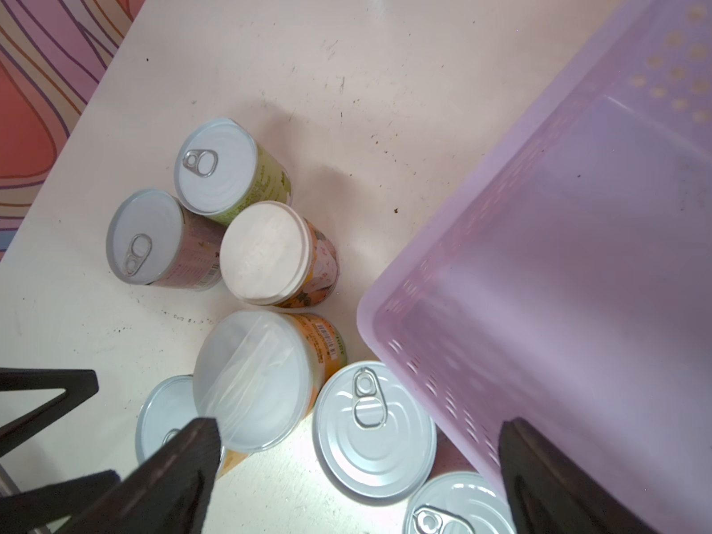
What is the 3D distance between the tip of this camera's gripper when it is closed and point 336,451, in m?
0.107

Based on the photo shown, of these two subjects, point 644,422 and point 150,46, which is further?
point 150,46

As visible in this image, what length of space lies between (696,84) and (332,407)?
11.47 inches

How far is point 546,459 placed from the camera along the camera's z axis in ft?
0.243

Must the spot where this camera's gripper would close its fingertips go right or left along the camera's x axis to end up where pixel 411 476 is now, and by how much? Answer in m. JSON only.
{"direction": "right", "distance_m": 0.029}

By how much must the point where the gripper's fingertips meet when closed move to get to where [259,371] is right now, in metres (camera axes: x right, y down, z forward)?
(-0.060, 0.007, 0.082)

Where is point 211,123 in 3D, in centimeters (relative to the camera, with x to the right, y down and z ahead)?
(-11.9, -11.1, 25.1)

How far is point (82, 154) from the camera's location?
1.217ft

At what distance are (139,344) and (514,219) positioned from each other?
36.6cm

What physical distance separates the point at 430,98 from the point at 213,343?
0.850 ft

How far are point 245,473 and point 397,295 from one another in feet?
0.671

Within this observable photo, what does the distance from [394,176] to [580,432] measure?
0.228 m

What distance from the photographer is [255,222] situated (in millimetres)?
209

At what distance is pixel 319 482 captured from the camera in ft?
0.795

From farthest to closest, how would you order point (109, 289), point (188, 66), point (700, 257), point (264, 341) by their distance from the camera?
point (188, 66) > point (109, 289) > point (700, 257) > point (264, 341)

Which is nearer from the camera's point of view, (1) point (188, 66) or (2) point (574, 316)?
(2) point (574, 316)

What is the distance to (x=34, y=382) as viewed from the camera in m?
0.186

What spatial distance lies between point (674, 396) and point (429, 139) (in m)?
0.248

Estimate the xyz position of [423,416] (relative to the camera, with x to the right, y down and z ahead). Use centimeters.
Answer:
(4.0, 8.2, 17.6)

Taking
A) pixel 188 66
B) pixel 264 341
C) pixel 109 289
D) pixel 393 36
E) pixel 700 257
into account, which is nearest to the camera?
pixel 264 341

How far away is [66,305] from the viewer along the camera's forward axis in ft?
1.108

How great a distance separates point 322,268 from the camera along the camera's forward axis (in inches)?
8.72

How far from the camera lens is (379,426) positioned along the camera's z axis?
18.1cm

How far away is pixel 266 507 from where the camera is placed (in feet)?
0.815

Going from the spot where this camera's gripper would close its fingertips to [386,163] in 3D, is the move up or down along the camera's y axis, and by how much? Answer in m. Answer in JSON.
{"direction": "up", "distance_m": 0.138}

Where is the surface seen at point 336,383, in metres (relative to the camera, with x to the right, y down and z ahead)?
(-0.012, 0.070, 0.193)

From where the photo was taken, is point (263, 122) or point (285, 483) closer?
point (285, 483)
